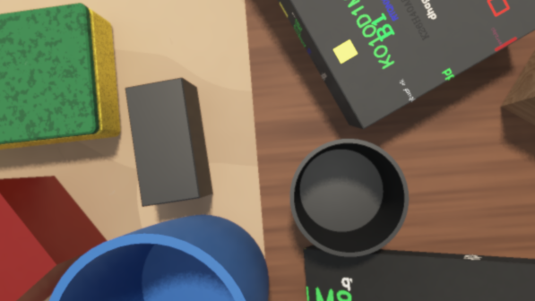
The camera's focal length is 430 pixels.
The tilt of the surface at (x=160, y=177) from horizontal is 0°.
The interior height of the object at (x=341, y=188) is 45 mm.
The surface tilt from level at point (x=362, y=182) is 0°.
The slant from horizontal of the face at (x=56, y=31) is 0°.
